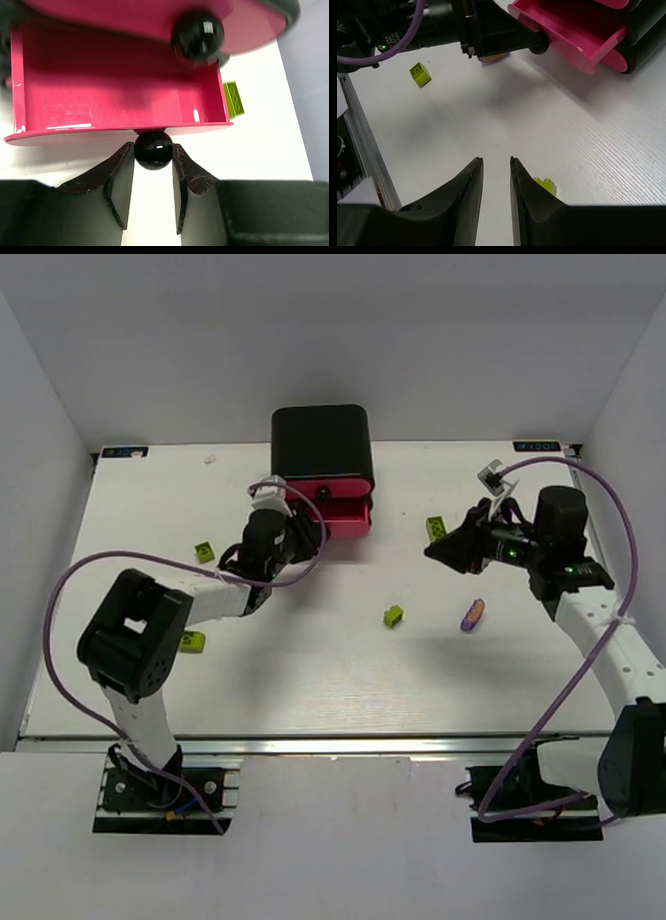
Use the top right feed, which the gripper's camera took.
Prompt: Depth order question: does the surface at [436, 11] come after the surface at [536, 177] going away from the camera? (yes/no)
Response: no

Prompt: Compute the depth of the surface at [574, 93] in camera coordinates. I need it in cm. Digits only.
Response: 39.5

Prompt: What depth does the camera see the surface at [660, 194] at, in cm? Digits only.
Response: 28.8

Prompt: I'd like the distance from the camera to the surface at [357, 186]. I need it in cm. Digits only.
Response: 51.6

